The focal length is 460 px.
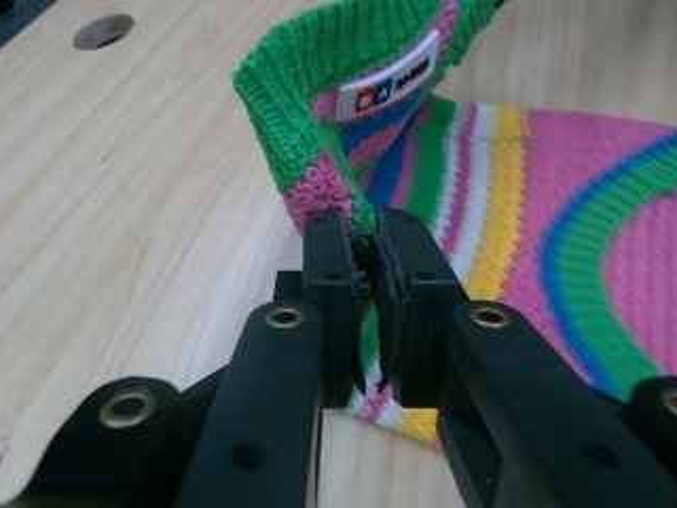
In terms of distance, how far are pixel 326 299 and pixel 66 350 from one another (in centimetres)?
16.6

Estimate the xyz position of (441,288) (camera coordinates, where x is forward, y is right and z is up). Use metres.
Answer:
(0.078, 0.017, -0.006)

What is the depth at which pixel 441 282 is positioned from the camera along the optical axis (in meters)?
0.08

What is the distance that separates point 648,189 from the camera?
0.641 ft

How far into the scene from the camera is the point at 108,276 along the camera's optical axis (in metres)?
0.21

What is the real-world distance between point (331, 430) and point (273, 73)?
118 millimetres

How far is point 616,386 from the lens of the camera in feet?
0.50

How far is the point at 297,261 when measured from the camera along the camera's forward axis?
0.670 ft

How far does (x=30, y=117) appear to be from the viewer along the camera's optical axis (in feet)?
0.98

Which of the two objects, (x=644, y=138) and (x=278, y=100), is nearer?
(x=278, y=100)

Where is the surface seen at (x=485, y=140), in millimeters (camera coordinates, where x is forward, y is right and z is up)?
(222, 70, 54)

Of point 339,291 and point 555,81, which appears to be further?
point 555,81

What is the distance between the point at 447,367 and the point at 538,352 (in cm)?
1.6

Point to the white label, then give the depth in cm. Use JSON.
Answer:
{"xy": [390, 81], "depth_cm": 14.7}

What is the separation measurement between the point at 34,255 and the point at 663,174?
297 millimetres

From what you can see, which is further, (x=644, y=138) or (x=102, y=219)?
(x=102, y=219)

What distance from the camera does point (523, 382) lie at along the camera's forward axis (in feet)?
0.20

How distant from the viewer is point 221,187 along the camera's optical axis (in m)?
0.24
